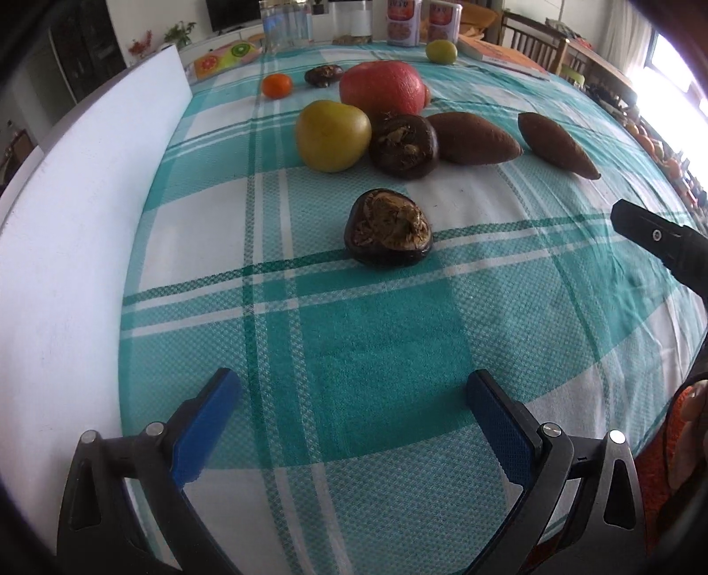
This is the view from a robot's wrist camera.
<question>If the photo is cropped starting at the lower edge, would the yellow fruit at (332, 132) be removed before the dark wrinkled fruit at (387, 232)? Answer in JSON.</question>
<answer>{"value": "no"}</answer>
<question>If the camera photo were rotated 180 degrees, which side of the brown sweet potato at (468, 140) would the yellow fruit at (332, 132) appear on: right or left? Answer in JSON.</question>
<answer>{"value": "right"}</answer>
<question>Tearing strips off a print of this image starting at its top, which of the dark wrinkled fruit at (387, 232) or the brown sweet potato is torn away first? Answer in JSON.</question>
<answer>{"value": "the brown sweet potato"}</answer>
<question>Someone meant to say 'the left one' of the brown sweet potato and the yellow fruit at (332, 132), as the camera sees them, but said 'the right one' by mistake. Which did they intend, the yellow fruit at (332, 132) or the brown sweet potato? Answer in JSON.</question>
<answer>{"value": "the yellow fruit"}</answer>
